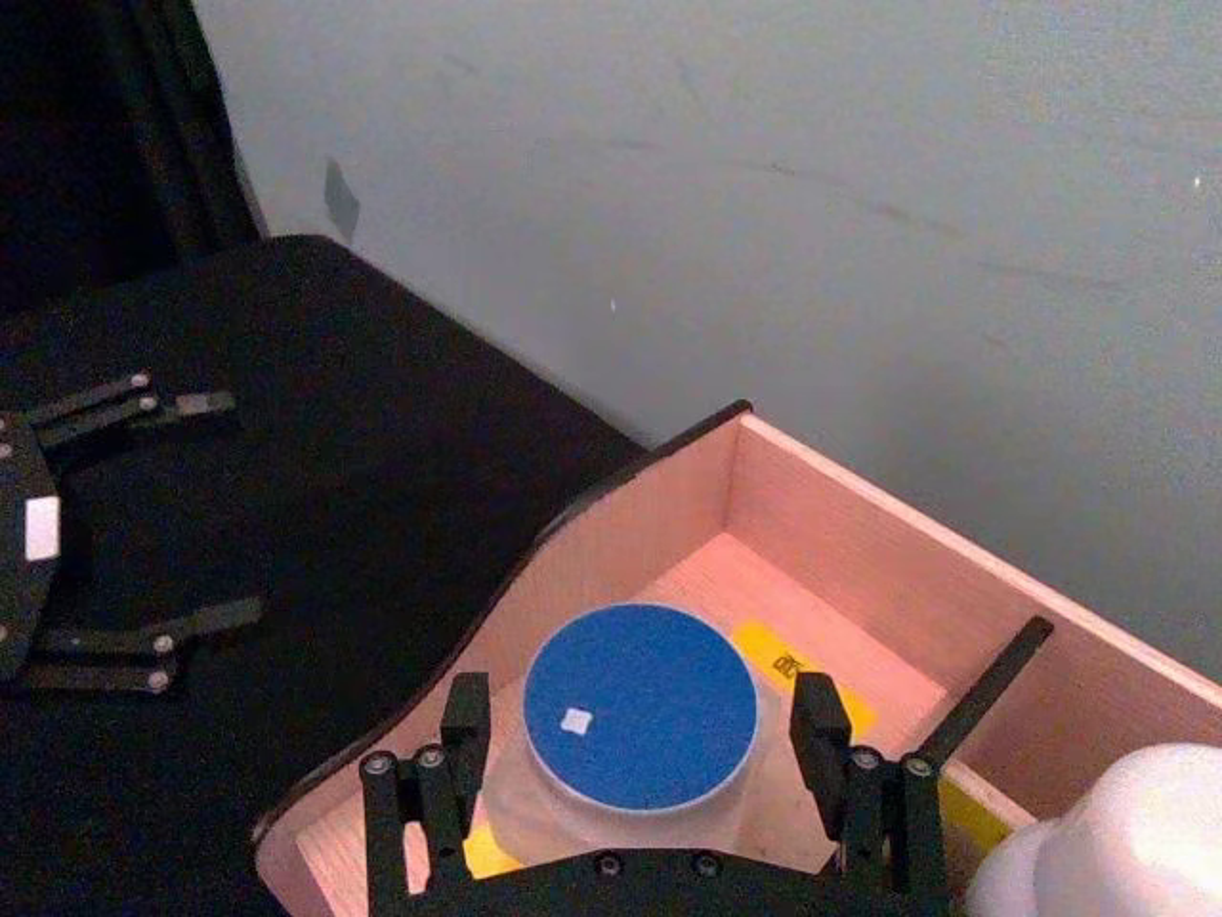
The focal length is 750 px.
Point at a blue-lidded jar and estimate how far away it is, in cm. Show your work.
Position in the image: (638, 711)
Edges: (522, 712), (745, 777)
Apparent span = √((745 − 522)² + (777 − 712)²) = 232 px
True span ≈ 5.0 cm
Distance = focal length × true span ÷ apparent span = 750 × 5.0 ÷ 232 = 16.2 cm
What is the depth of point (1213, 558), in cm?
24.8
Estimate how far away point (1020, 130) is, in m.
0.231
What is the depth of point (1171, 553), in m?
0.258
